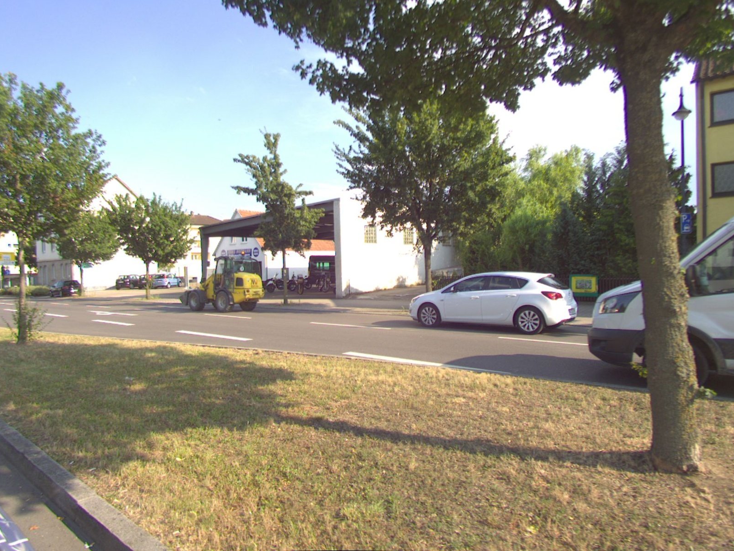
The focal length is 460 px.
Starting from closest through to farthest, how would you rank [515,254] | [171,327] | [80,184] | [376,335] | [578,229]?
[80,184], [376,335], [171,327], [578,229], [515,254]

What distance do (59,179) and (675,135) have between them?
9.35 metres

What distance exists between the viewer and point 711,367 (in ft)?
17.9

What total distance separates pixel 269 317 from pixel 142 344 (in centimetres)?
799

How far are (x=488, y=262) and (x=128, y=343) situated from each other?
49.9 feet

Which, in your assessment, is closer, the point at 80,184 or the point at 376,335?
the point at 80,184

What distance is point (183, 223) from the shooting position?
30531 mm

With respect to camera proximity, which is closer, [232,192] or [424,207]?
[424,207]

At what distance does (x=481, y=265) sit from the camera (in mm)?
23288

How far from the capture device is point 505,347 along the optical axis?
9.18 metres

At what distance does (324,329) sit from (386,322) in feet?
8.87

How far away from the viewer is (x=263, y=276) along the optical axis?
18462 mm

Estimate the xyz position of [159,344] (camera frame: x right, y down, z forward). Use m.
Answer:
(-4.24, 1.36, 9.16)

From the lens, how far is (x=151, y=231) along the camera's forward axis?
2848cm

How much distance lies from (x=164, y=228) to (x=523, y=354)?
26.8 metres

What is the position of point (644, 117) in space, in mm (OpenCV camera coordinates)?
(1772, -983, 3021)

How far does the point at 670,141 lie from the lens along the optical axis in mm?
2910

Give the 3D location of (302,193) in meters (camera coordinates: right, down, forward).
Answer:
(-3.11, -3.79, 21.70)

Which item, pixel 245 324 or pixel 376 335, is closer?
pixel 376 335

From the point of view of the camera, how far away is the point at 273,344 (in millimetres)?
9892

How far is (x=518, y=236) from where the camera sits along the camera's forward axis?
24.2 metres

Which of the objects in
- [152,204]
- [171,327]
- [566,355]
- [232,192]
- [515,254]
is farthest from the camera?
[152,204]

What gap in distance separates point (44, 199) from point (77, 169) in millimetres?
991
